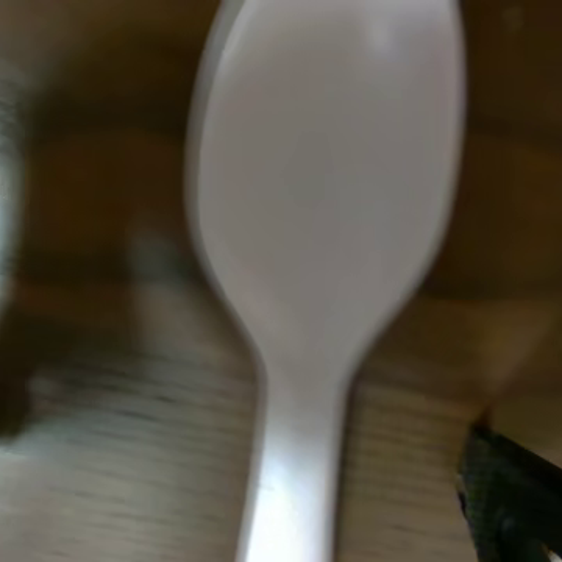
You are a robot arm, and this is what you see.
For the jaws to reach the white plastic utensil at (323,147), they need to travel 0.01 m to the right, 0.06 m up and 0.00 m back.
